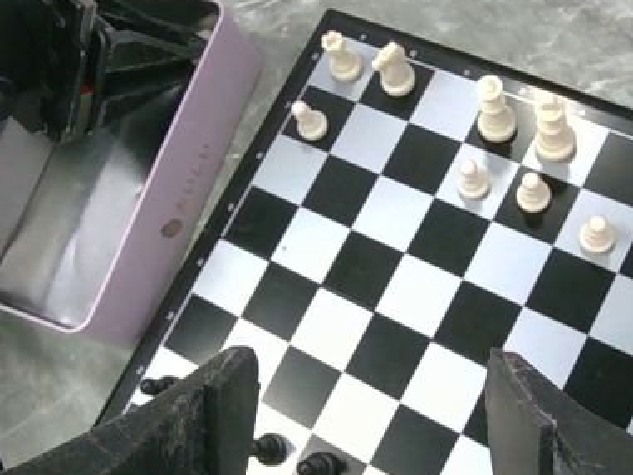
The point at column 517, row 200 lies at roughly 339 millimetres from the camera.
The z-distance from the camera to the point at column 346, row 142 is 381 millimetres.
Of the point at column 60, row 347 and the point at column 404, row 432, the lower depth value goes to the point at column 404, row 432.
